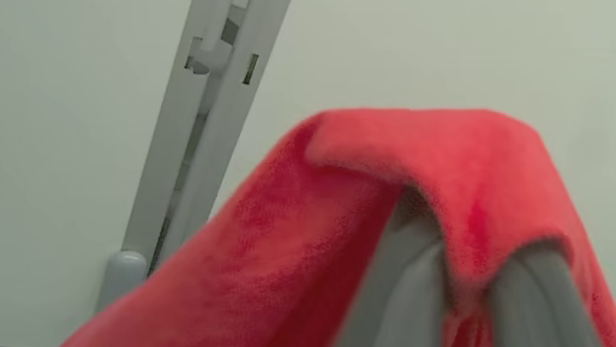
**Does pixel column 100, row 19 fall at a range of less than 1.1 m from the camera? Yes or no?**
yes

**Let me check the distance from pixel column 100, row 19 to pixel column 143, row 190.**
0.200 m

**Is the camera closer to pixel column 143, row 190 than to pixel column 71, row 39? Yes or no?**
no

**I want to know how far pixel column 533, row 40 is from the camera.**
0.662 m

**Give me the range from the camera to pixel column 153, row 112.**
0.659 m

**Pixel column 84, row 105 — depth?**
0.643 m

**Let me know the depth of pixel column 43, row 129.**
0.651 m

